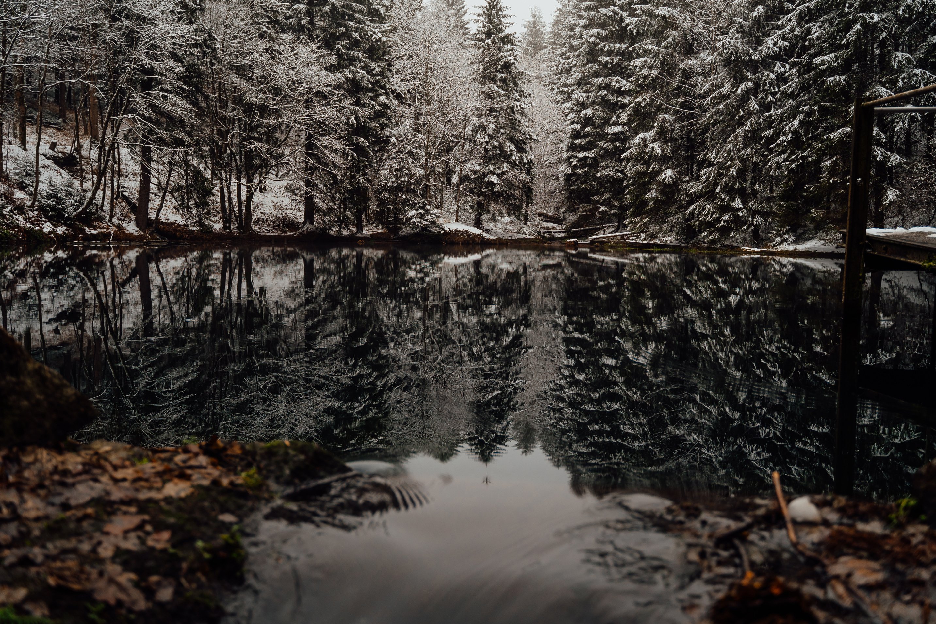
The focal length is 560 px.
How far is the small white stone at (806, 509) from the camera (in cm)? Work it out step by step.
Endpoints: (788, 512), (820, 512)
Actual size ≈ 16.1 cm
Apparent size = 820 - 788 = 32 px
Distance from the camera = focal length × actual size / apparent size = 560 × 16.1 / 32 = 281.8 cm
